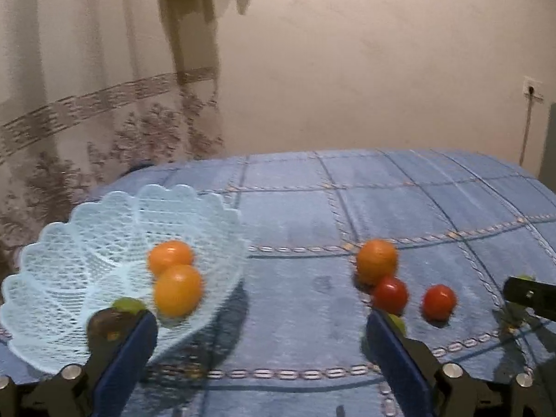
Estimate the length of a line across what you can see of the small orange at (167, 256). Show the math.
Actual size ≈ 3.9 cm
Opposite edges: (147, 264), (190, 248)
Apparent size = √((190 − 147)² + (264 − 248)²) = 46 px
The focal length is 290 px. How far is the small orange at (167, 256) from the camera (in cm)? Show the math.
Distance = focal length × actual size ÷ apparent size = 290 × 3.9 ÷ 46 = 24.6 cm
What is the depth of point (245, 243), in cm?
19.7
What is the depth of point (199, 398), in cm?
15.6
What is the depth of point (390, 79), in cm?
91.8
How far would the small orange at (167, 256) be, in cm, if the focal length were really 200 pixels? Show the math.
Distance = focal length × actual size ÷ apparent size = 200 × 3.9 ÷ 46 = 17.0 cm
